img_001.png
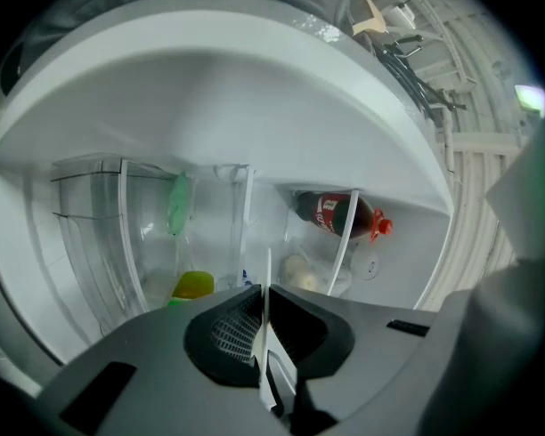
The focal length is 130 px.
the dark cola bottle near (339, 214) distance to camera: 27 centimetres
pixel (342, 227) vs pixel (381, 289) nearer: pixel (342, 227)
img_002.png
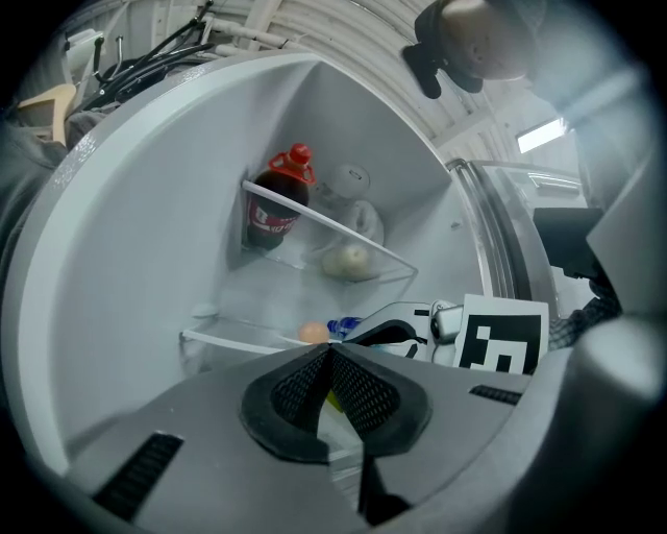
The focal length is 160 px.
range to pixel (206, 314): 21 centimetres
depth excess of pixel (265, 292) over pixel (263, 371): 36 centimetres
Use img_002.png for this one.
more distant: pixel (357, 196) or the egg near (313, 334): pixel (357, 196)
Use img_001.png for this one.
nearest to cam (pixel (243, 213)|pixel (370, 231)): pixel (243, 213)
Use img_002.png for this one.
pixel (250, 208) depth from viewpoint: 27 centimetres
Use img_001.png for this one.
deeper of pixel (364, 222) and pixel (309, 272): pixel (309, 272)
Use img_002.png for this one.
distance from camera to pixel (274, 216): 26 centimetres
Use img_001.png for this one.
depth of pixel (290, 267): 46 centimetres
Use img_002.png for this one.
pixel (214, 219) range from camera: 15 centimetres
